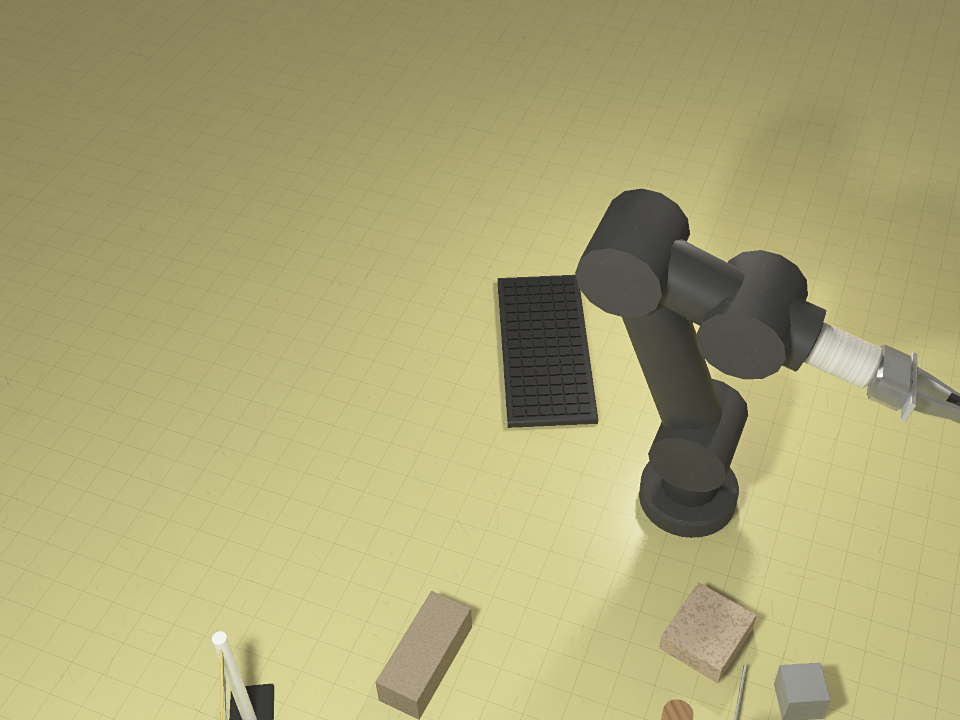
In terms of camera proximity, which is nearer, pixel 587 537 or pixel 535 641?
pixel 535 641

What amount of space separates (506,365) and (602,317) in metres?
0.188

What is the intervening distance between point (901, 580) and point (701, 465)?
31.2 centimetres

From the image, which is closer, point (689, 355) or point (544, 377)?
point (689, 355)

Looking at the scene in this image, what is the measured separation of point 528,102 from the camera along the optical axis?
2.227 meters

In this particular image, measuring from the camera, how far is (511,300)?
184.6 cm

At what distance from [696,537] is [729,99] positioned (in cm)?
99.8

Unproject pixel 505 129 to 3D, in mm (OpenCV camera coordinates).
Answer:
(47, -425, 2172)

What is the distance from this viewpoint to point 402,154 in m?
2.129

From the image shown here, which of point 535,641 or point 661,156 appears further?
point 661,156

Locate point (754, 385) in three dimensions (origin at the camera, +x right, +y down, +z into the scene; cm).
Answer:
(40.5, 3.8, 173.8)

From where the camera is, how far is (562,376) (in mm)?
1739

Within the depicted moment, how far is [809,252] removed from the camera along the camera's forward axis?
192.8cm

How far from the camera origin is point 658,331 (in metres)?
1.349

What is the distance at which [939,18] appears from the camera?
238.7 centimetres

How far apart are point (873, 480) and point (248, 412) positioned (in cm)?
89.0

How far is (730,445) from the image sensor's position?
4.779ft
